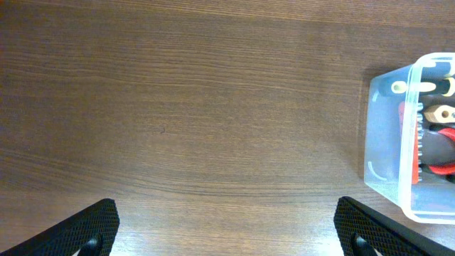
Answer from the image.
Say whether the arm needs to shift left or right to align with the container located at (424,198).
To bring the tool in line with the container located at (424,198), nudge it right.

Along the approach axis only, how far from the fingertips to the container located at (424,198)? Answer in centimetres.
Along the tool axis, the container located at (424,198) sits beyond the tool tip by 19.9 cm.

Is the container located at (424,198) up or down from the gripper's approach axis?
For pointing at the container located at (424,198), the required vertical shift in the tool frame is down.

